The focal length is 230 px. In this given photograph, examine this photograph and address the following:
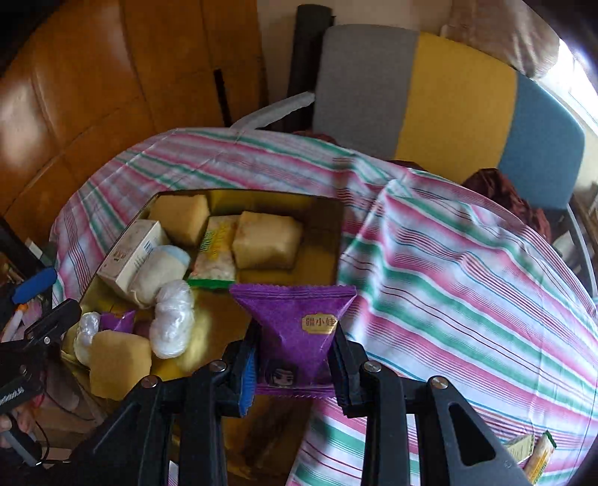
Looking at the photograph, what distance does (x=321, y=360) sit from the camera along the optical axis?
0.09 metres

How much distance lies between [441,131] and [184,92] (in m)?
1.05

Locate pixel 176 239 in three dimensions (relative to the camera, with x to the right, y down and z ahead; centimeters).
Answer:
(-15.1, -2.7, 26.8)

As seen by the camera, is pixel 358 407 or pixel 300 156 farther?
pixel 300 156

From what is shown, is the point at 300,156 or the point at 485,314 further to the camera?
the point at 300,156

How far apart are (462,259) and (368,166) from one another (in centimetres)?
21.6

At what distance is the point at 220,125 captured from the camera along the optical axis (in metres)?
1.01

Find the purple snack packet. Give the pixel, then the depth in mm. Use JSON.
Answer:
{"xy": [299, 329], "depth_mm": 90}

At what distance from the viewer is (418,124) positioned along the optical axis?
611 millimetres

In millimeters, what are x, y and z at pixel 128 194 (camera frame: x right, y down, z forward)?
(-367, -148, 397)

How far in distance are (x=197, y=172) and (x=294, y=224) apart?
275 millimetres

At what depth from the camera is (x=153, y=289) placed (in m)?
0.20

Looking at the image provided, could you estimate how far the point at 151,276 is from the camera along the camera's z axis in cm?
20.8

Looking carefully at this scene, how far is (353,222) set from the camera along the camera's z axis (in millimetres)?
277

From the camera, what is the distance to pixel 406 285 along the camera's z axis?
22.8 centimetres

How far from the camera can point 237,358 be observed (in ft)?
0.26

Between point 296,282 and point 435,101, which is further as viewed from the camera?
point 435,101

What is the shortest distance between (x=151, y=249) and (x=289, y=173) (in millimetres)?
246
